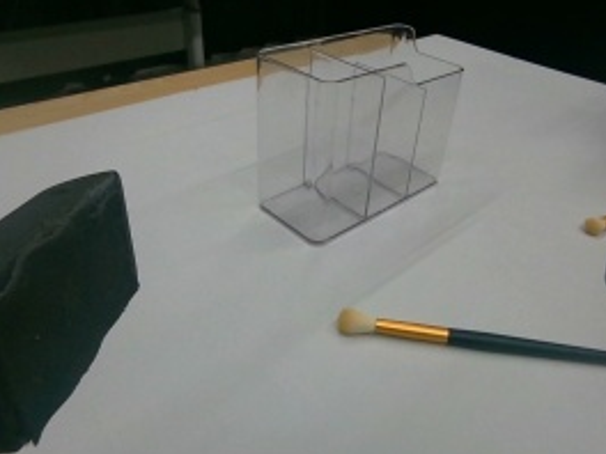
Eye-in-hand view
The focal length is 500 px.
3D distance between the surface at column 244, row 1 and the surface at column 294, row 186:
252.8 cm.
the surface at column 405, row 65 distance from viewpoint:
27.0 cm.
the surface at column 308, row 324 depth from viewpoint:
24.8 cm.
range to the surface at column 478, row 251:
30.1 cm.
farther object (the surface at column 294, row 186 | the surface at column 356, row 374):
The surface at column 294, row 186.
the surface at column 540, row 152 depth (from camera):
41.7 cm.
depth reading for the surface at column 244, row 1:
253.3 cm.
spatial distance the surface at column 540, row 152 to the surface at column 308, row 324:
28.8 cm.
